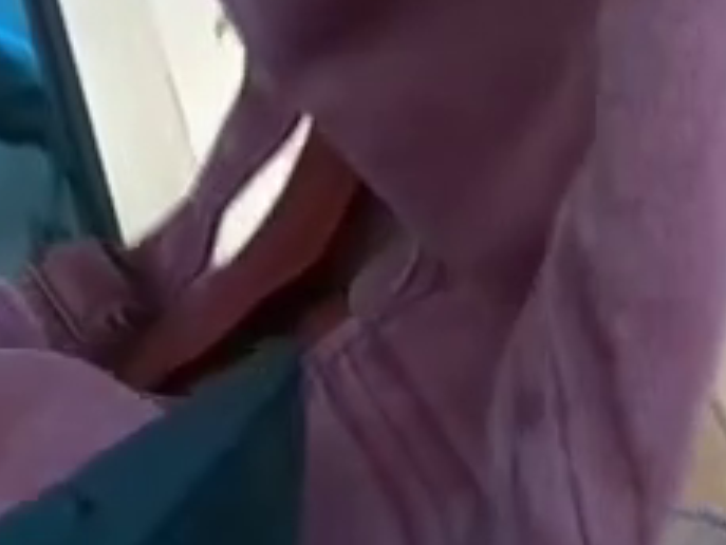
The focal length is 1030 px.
1. Distance from the surface at (156,141) to the surface at (134,80)?
Just about 4.0 cm.
2. Camera-to-surface at (156,141) range?
Approximately 52.4 cm.
3. what is distance of the surface at (283,511) to the camera
Maybe 9.6 cm.
4. Which is closest to the camera between the surface at (11,64) and the surface at (134,80)?
I'd say the surface at (134,80).
5. Please tell me the depth of the surface at (77,45) as seen from the camera.
Around 56.5 cm.
6. Give the depth of the surface at (191,435) relative to the camera.
The depth is 8.3 cm.
